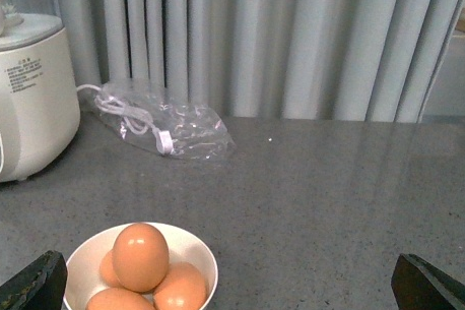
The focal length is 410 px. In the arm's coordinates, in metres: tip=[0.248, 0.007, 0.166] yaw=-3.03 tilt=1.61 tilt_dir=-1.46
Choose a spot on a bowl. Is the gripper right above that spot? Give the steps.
Bowl: pixel (187, 247)
Spot straight below the gripper: below the picture
Error right in the picture ≈ -0.014 m
Error up in the picture ≈ 0.204 m
Picture right, in the arm's axes = (cos(yaw), sin(yaw)) = (cos(-3.03), sin(-3.03)) = (-0.994, -0.111)
Picture up, in the arm's axes = (-sin(yaw), cos(yaw)) = (0.111, -0.994)
Move = error right × picture right + error up × picture up = -0.014 × (-0.994, -0.111) + 0.204 × (0.111, -0.994) = (0.037, -0.201) m
Goal = tip + move = (0.248, 0.007) + (0.037, -0.201) = (0.285, -0.194) m
Length of the move = √(0.037² + (-0.201)²) = 0.204 m
Lined up (within 0.02 m)? 0.204 ≥ 0.02, so no
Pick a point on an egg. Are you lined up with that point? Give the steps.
Egg: pixel (140, 249)
Spot straight below the gripper: below the picture
Error right in the picture ≈ -0.047 m
Error up in the picture ≈ 0.158 m
Picture right, in the arm's axes = (cos(yaw), sin(yaw)) = (cos(-3.03), sin(-3.03)) = (-0.994, -0.111)
Picture up, in the arm's axes = (-sin(yaw), cos(yaw)) = (0.111, -0.994)
Move = error right × picture right + error up × picture up = -0.047 × (-0.994, -0.111) + 0.158 × (0.111, -0.994) = (0.064, -0.152) m
Goal = tip + move = (0.248, 0.007) + (0.064, -0.152) = (0.312, -0.145) m
Length of the move = √(0.064² + (-0.152)²) = 0.165 m
Lined up (within 0.02 m)? 0.165 ≥ 0.02, so no
